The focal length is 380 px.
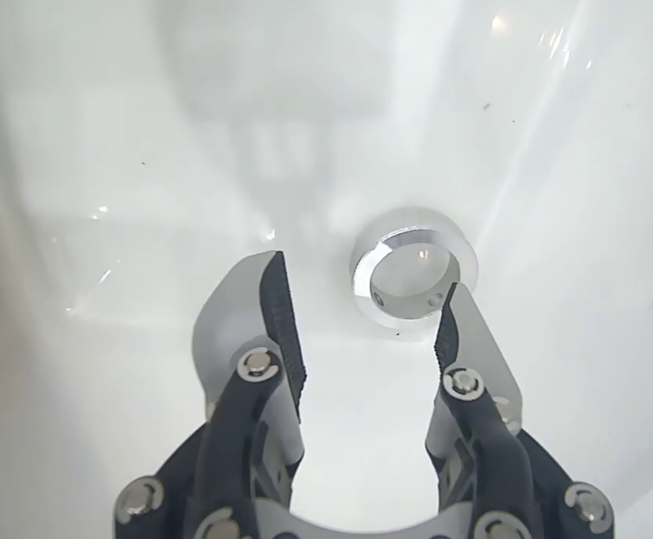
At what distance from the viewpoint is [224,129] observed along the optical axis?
0.418ft

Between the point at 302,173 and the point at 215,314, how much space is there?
0.196ft

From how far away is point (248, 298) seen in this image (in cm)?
10.6

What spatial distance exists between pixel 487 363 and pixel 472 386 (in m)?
0.012

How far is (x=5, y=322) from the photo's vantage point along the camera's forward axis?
0.162m

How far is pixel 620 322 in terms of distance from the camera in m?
0.182

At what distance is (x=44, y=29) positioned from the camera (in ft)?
0.367

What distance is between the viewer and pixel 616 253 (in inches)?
6.13

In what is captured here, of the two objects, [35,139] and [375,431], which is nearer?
[35,139]

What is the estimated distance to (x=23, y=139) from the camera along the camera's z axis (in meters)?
0.128

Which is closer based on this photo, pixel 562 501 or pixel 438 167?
pixel 562 501

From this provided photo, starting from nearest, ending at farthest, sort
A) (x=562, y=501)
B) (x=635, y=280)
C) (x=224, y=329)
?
(x=562, y=501) → (x=224, y=329) → (x=635, y=280)

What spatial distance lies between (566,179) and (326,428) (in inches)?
7.10

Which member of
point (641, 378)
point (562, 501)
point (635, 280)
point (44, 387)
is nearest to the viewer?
point (562, 501)

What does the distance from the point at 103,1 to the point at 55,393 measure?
0.571 ft

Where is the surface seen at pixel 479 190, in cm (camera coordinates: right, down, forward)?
(5.9, -3.1, 14.0)

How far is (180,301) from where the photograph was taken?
0.540 ft

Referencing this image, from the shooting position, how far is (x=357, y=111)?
12.4 cm

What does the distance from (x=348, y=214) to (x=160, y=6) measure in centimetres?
8.4

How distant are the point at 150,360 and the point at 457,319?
5.75 inches

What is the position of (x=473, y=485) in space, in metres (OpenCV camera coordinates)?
(0.028, 0.042, 0.066)

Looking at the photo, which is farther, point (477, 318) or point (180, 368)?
point (180, 368)

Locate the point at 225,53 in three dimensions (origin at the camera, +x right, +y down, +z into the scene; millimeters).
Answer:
(-30, -64, 116)
